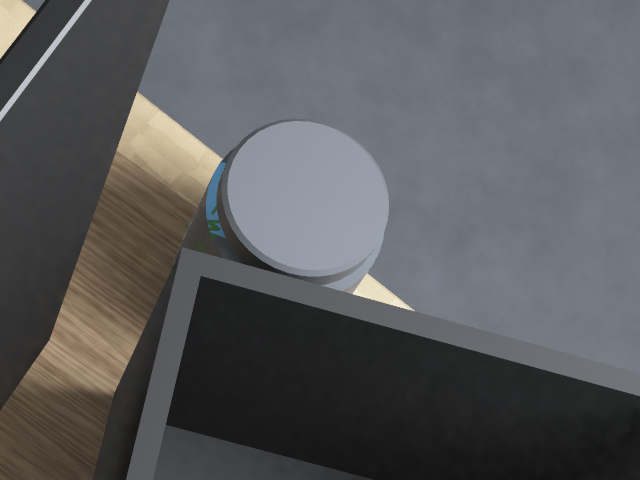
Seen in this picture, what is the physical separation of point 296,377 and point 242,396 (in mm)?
39

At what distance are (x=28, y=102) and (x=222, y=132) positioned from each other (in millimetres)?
1358

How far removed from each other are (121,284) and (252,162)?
0.385ft

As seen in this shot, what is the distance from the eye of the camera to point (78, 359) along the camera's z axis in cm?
93.7

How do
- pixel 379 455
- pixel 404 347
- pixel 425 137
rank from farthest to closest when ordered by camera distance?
1. pixel 425 137
2. pixel 379 455
3. pixel 404 347

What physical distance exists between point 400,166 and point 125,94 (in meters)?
1.252

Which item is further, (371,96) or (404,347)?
(371,96)

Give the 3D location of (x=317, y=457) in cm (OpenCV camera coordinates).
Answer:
(-0.1, 9.5, 93.2)

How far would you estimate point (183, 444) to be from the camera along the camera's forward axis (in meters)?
0.930

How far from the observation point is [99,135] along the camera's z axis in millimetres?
602

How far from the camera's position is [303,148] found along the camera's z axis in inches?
34.55

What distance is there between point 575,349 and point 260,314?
1.048 metres

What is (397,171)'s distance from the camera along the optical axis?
184.5 centimetres

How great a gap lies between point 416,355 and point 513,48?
1142 mm

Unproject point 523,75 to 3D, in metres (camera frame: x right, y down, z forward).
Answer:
(0.183, -0.148, 1.913)

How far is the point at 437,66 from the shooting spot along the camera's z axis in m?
1.895

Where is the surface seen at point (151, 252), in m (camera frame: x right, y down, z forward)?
(-0.076, 0.006, 0.965)

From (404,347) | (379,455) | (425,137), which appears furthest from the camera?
(425,137)

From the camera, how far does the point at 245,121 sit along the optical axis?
71.99 inches

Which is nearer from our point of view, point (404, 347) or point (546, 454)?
point (404, 347)

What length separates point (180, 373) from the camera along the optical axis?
0.873 metres

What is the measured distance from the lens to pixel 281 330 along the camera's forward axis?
0.812 m
